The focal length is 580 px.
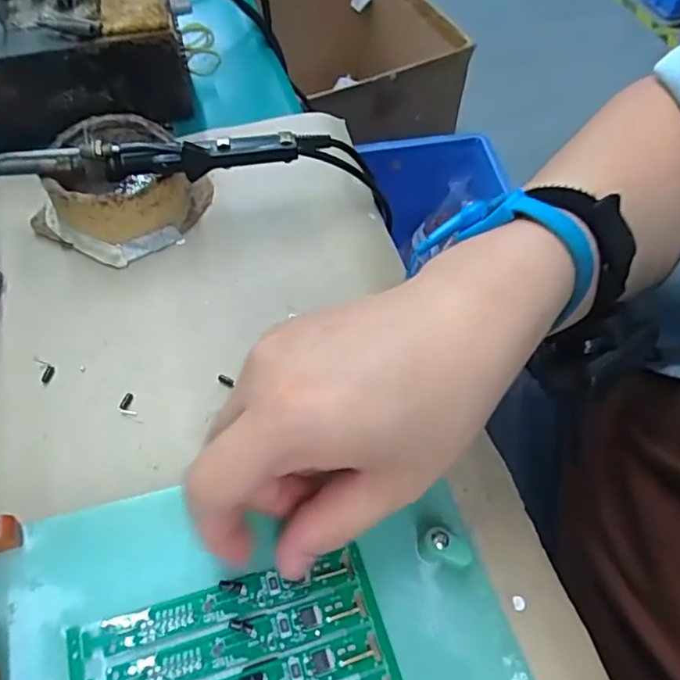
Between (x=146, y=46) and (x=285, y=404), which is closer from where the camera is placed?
(x=285, y=404)

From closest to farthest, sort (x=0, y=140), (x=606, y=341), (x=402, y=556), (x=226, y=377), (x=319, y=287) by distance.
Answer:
(x=402, y=556), (x=606, y=341), (x=226, y=377), (x=319, y=287), (x=0, y=140)

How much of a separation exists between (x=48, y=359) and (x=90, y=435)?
58 mm

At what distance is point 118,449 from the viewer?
29.6 centimetres

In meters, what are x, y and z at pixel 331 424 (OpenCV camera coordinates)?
(-0.003, 0.028, 0.194)

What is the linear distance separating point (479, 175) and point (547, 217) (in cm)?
97.5

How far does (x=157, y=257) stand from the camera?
1.194 feet

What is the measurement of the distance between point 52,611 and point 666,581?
0.282m

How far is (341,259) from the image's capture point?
14.33 inches

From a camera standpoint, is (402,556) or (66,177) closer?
(402,556)

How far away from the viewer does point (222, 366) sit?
1.051 feet

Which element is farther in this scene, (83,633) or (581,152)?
(581,152)

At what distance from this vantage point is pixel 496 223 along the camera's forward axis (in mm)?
262

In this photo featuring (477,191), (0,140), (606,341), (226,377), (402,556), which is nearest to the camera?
(402,556)

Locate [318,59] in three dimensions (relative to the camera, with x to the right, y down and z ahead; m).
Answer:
(-0.056, -0.725, 1.493)

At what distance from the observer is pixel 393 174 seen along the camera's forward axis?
116.9 cm

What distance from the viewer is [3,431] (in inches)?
11.75

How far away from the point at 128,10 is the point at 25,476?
30.4cm

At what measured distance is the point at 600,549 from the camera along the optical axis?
344mm

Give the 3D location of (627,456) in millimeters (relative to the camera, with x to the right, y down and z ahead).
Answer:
(163, 66, 331)

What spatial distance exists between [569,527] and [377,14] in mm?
1387

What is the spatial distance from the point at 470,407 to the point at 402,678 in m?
0.116

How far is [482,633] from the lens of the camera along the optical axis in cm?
24.7
